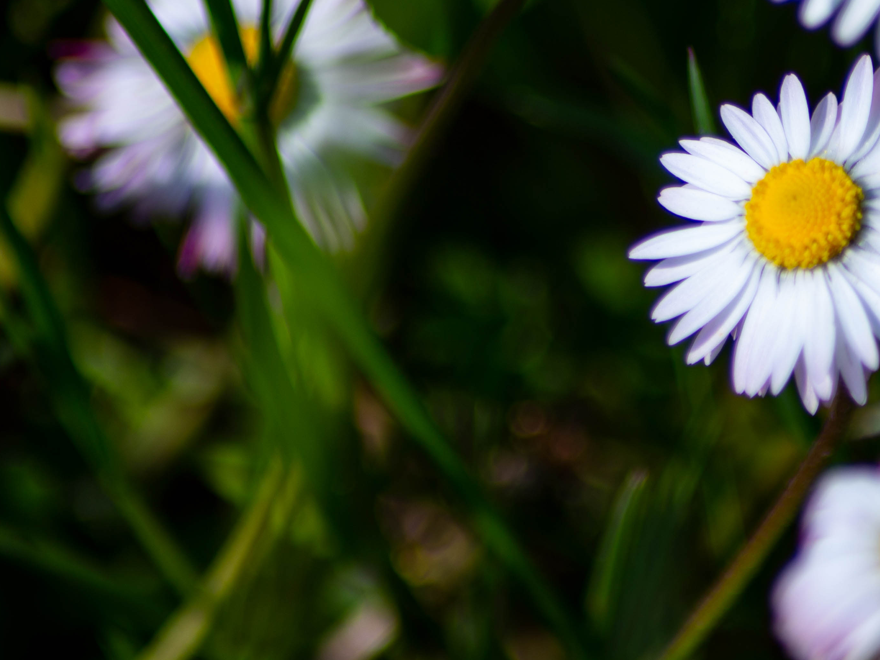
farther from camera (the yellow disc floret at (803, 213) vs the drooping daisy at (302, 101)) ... The drooping daisy.
